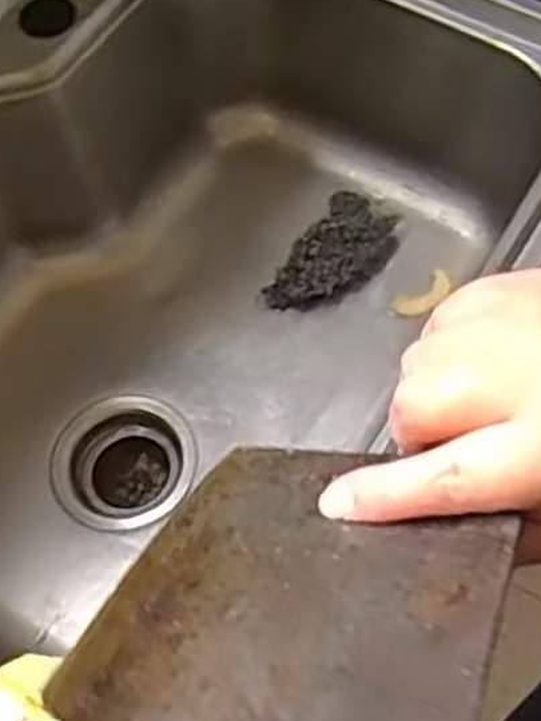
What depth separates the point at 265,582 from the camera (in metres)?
0.274

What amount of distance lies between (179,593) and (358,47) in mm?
575

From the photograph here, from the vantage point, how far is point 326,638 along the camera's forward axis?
0.250 meters

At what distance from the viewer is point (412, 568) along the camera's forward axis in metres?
0.264

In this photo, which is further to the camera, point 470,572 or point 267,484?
point 267,484

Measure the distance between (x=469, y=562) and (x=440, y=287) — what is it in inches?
20.87

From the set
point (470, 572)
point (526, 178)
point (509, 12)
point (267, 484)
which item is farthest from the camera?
point (526, 178)

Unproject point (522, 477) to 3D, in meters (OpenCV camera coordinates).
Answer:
(0.069, 0.032, 0.265)

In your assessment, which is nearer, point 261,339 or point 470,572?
point 470,572

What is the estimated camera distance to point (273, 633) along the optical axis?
0.255m

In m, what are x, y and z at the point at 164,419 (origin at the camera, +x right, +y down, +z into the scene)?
(-0.082, 0.047, 0.756)

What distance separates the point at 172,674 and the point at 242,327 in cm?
54.7

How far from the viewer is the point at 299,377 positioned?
2.468 ft

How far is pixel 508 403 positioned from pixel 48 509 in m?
0.513

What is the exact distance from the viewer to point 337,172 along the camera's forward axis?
32.43 inches

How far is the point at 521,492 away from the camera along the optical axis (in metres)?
0.265

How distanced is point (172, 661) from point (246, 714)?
0.030 metres

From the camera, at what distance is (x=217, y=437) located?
741 mm

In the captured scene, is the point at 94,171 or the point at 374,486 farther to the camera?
the point at 94,171

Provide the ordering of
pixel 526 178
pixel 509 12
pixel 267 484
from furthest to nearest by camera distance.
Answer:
pixel 526 178 → pixel 509 12 → pixel 267 484

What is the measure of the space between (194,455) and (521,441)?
0.489m

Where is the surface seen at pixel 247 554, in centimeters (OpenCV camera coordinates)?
(-0.7, 5.8, 28.6)

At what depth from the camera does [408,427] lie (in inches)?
11.24
